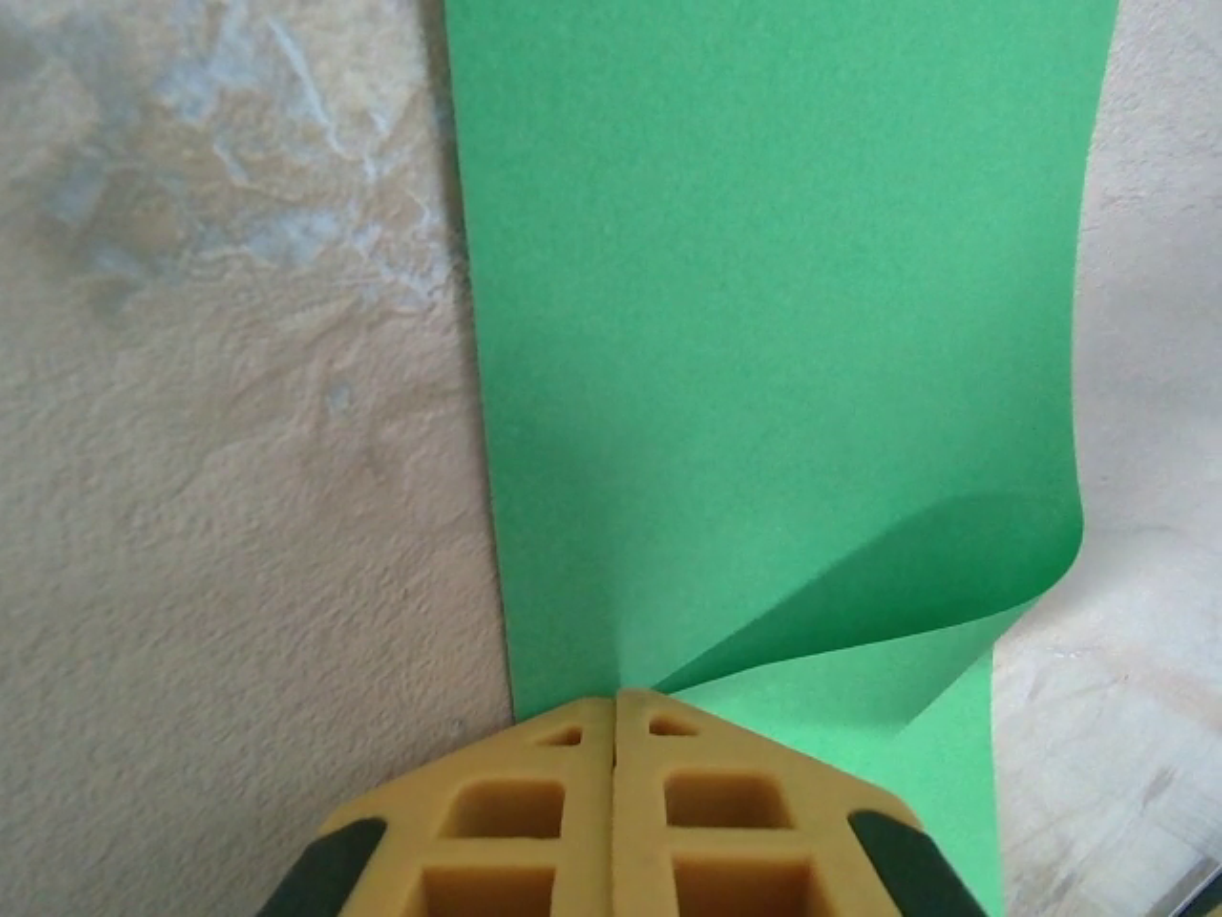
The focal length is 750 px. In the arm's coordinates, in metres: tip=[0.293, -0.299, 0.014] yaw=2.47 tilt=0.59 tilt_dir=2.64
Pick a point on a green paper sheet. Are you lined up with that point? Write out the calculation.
Green paper sheet: pixel (774, 230)
Spot straight below the gripper: (609, 725)
Offset right in the image ≈ 0.020 m
Offset up in the image ≈ 0.060 m
Image right, in the arm's axes = (cos(yaw), sin(yaw)) = (cos(2.47), sin(2.47)) = (-0.783, 0.622)
Image up, in the arm's axes = (-sin(yaw), cos(yaw)) = (-0.622, -0.783)
Move = offset right × image right + offset up × image up = 0.020 × (-0.783, 0.622) + 0.060 × (-0.622, -0.783) = (-0.053, -0.035) m
New position = tip + move = (0.293, -0.299) + (-0.053, -0.035) = (0.240, -0.334) m
Length of the move = √((-0.053)² + (-0.035)²) = 0.064 m
Lined up (within 0.02 m)? 0.064 ≥ 0.02, so no
